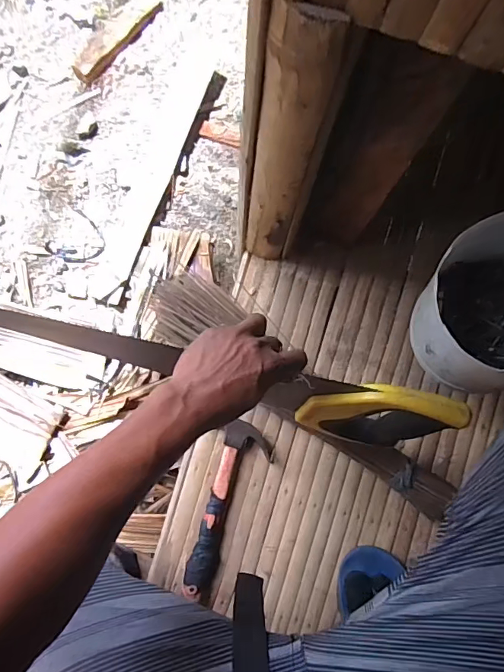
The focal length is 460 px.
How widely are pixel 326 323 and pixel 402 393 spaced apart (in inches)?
9.81

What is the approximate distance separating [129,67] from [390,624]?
120.6 centimetres

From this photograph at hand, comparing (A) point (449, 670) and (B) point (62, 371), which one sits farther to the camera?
(B) point (62, 371)

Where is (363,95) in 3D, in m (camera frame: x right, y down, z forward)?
(0.094, -0.197, 0.423)

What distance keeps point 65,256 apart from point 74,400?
12.56 inches

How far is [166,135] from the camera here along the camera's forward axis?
109.6cm

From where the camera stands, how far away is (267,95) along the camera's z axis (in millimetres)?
399

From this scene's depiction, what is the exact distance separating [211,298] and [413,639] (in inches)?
18.47

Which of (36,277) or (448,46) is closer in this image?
(448,46)

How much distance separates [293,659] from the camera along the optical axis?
369 mm

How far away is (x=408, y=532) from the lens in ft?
2.109

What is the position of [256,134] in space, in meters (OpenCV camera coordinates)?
(0.004, -0.181, 0.458)

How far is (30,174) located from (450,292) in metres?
0.930

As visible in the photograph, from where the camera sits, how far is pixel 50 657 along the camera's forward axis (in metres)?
0.383

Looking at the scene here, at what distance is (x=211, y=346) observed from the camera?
41.2cm

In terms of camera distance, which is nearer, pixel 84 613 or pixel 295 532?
pixel 84 613

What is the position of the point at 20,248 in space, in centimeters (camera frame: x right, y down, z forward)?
(-49.5, -17.7, 101.3)

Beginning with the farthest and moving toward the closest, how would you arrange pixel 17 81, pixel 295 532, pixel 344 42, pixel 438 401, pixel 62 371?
1. pixel 17 81
2. pixel 62 371
3. pixel 295 532
4. pixel 438 401
5. pixel 344 42

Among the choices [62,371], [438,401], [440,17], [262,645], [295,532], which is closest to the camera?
[440,17]

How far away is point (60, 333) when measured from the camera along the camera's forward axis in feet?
1.701

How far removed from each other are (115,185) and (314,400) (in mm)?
770

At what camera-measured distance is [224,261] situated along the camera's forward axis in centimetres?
105.5

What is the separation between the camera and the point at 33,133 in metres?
1.081
